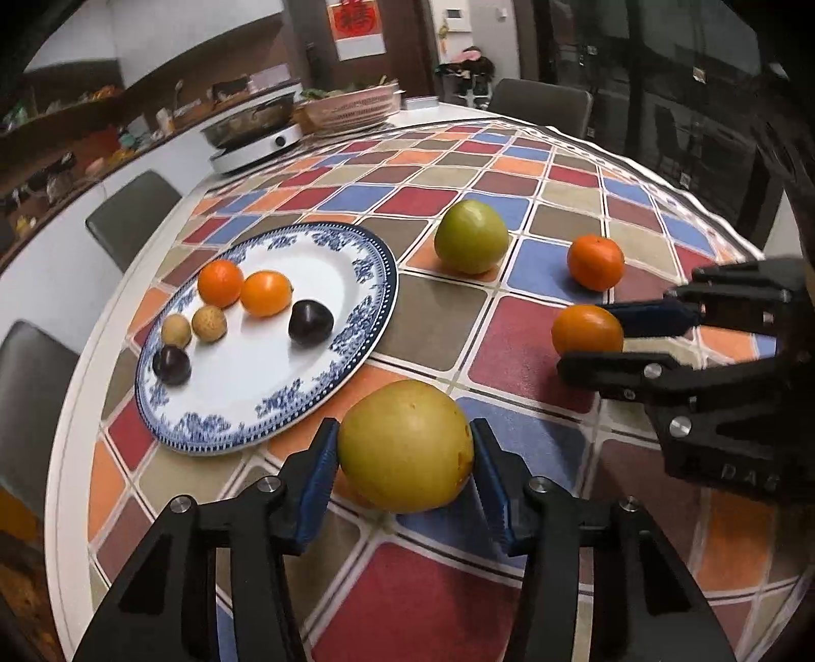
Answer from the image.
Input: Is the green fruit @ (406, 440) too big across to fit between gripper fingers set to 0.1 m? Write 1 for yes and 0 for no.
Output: 0
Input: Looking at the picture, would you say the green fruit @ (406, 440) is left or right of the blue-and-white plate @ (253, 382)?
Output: right
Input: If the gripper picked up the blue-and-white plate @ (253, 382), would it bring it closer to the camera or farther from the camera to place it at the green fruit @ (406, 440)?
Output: closer
